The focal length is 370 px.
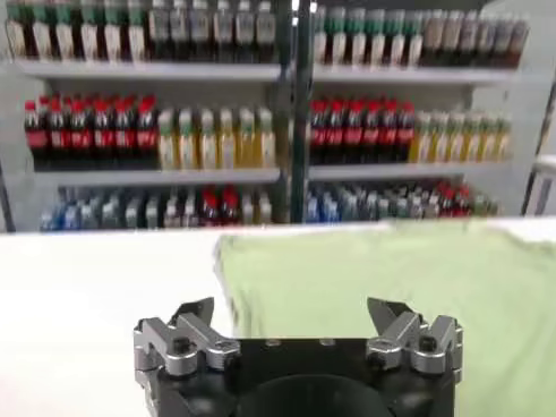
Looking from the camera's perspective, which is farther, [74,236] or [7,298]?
[74,236]

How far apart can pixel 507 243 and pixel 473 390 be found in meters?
0.287

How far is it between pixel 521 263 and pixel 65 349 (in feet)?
1.719

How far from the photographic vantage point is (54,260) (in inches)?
18.28

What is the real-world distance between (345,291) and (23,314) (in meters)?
0.341

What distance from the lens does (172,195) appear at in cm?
133.3

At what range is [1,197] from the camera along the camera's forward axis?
1.259 m

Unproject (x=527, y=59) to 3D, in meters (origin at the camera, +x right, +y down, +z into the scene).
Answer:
(0.983, -0.587, 1.493)

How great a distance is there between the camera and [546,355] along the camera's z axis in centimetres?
33.7

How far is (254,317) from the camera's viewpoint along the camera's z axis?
14.77 inches

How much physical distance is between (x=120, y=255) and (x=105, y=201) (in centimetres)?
92.5

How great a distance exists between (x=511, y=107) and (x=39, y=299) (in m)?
1.677

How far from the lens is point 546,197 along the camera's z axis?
1.437m

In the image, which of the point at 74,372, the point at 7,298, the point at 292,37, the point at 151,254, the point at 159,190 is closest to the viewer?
the point at 74,372

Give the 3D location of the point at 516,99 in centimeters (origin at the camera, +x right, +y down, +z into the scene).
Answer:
(93.3, -42.6, 147.5)

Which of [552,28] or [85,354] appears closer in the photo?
[85,354]

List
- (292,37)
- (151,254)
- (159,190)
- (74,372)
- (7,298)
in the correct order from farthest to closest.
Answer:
(159,190)
(292,37)
(151,254)
(7,298)
(74,372)

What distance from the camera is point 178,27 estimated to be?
45.66 inches

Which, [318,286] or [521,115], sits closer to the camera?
[318,286]

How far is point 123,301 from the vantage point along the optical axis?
39.5cm

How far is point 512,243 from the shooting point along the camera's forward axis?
1.702 feet

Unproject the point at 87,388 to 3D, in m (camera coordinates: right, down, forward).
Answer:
(-0.157, 0.147, 0.299)

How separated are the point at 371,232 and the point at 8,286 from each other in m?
0.464
